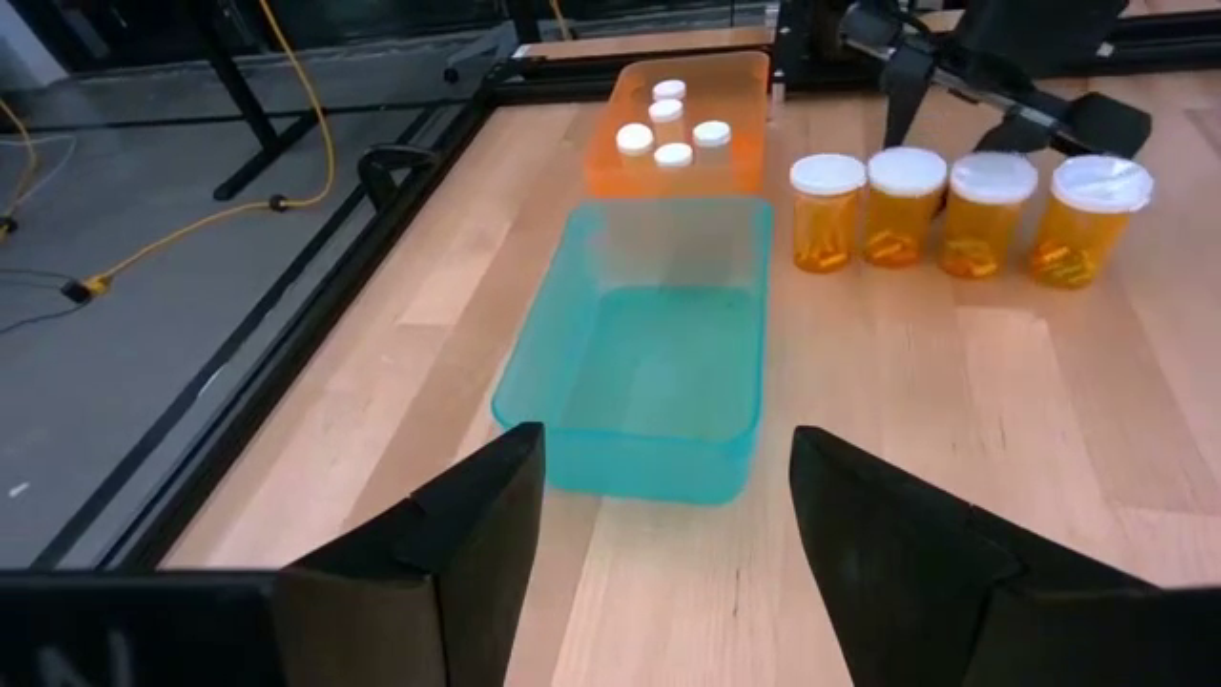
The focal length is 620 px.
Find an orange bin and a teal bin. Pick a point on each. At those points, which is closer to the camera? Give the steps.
Orange bin: at (727, 77), depth ≈ 53.0 cm
Teal bin: at (634, 373), depth ≈ 38.5 cm
Compare the depths: 38.5 < 53.0
Answer: teal bin
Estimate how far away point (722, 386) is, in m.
0.367
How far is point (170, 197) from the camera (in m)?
2.641
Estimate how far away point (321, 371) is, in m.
0.434
